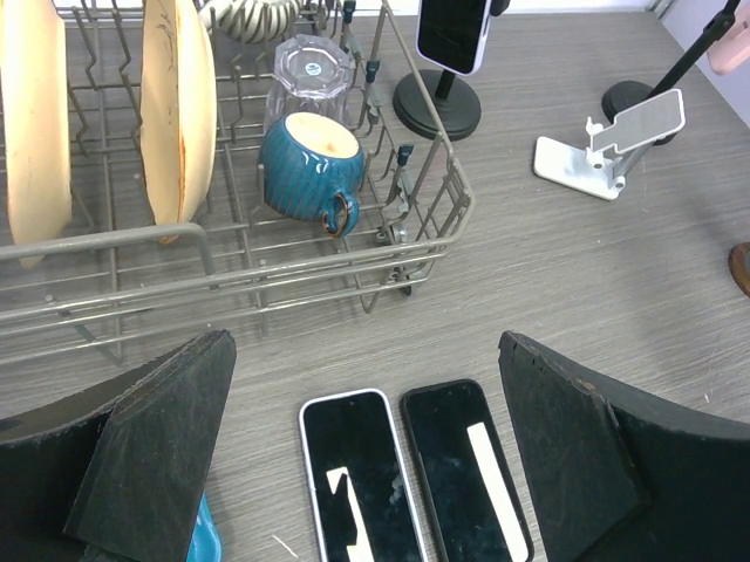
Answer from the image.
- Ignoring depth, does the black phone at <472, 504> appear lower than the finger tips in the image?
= yes
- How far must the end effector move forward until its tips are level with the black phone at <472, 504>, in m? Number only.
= 0.015
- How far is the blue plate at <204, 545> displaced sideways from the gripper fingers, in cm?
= left by 11.3
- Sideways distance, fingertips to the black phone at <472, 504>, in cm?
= right by 8.0
